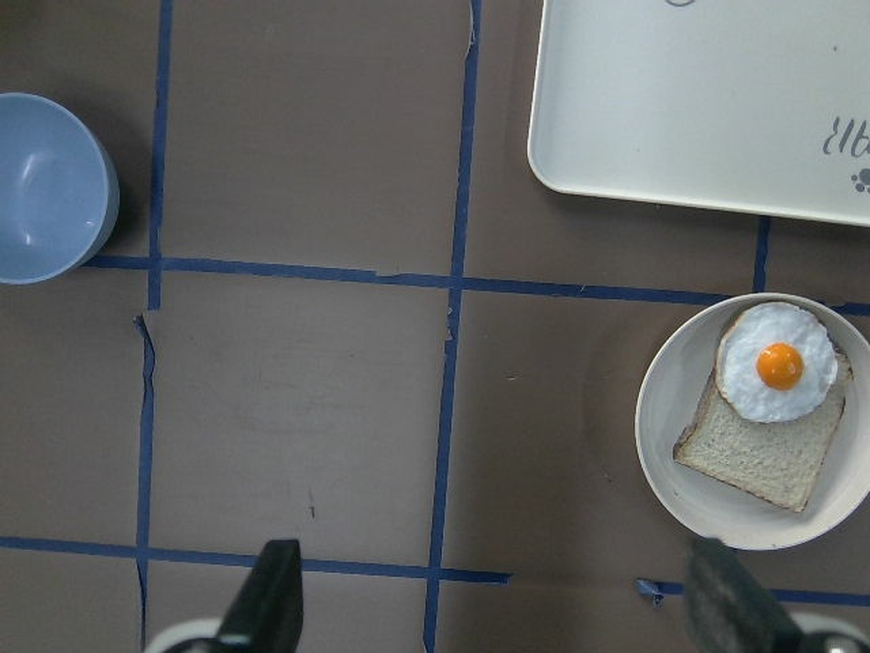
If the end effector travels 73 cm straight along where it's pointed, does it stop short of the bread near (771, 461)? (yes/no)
No
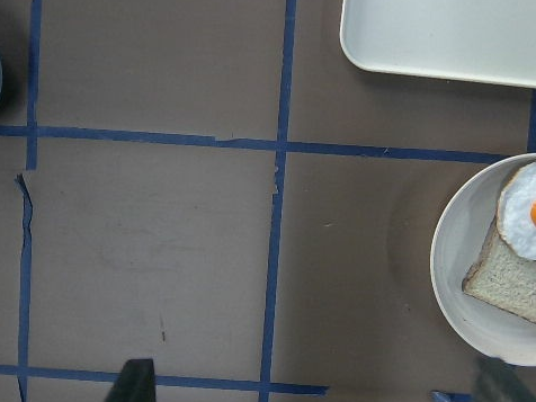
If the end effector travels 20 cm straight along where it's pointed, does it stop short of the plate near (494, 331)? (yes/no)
Yes
